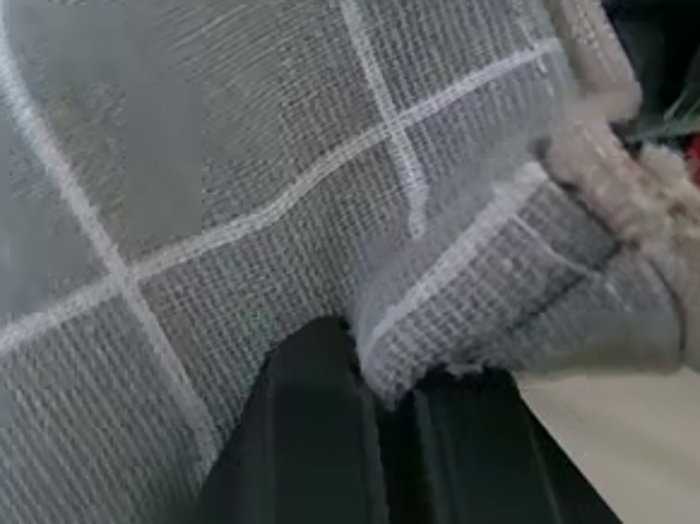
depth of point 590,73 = 3in
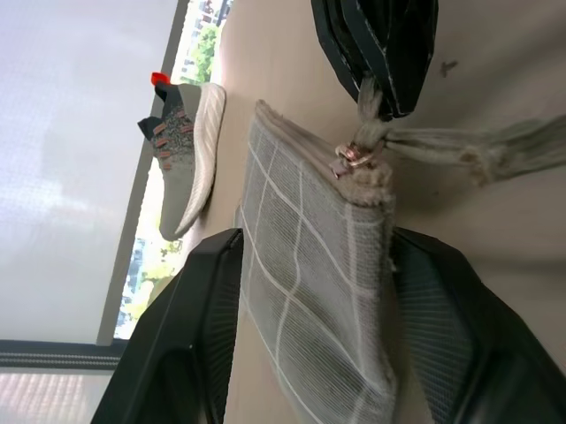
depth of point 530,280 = 3in
